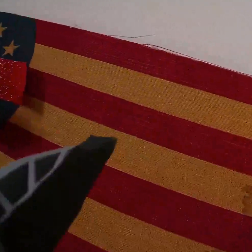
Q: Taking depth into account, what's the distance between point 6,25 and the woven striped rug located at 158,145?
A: 40.9 centimeters.
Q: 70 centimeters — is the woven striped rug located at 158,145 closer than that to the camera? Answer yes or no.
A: Yes.
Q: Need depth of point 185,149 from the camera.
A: 34.9 centimeters.
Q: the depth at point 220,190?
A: 32.0 centimeters.
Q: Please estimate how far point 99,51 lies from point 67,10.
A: 14.5 centimeters.
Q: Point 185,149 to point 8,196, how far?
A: 29.1 centimeters.
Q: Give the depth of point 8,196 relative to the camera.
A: 8.3 centimeters.
